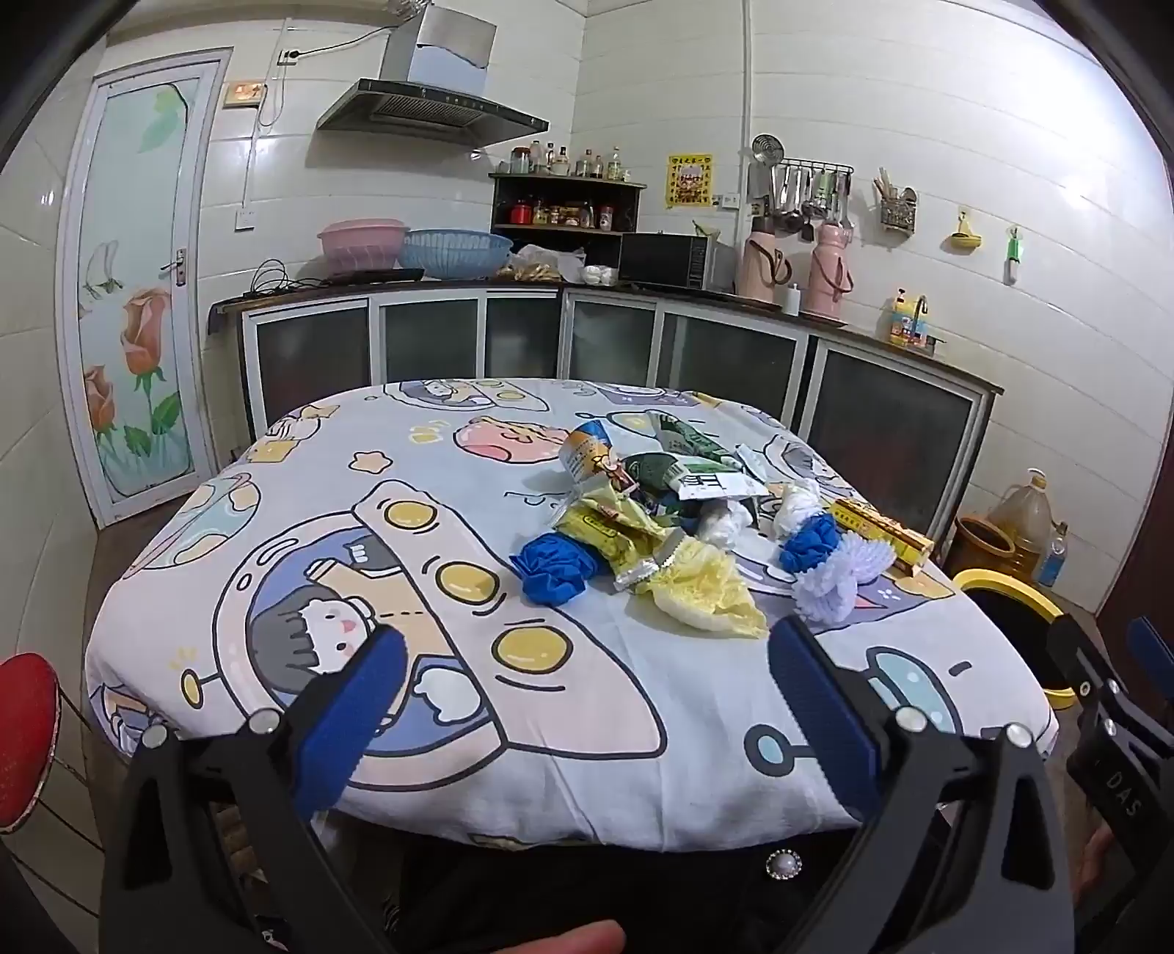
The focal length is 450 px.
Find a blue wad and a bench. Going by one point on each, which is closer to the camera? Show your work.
Blue wad: pixel (555, 569), depth ≈ 30.4 cm
Bench: pixel (367, 470), depth ≈ 44.9 cm
Compare the depths: 30.4 < 44.9
Closer: blue wad
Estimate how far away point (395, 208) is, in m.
1.661
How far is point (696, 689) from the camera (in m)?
0.239
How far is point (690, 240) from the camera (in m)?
1.655
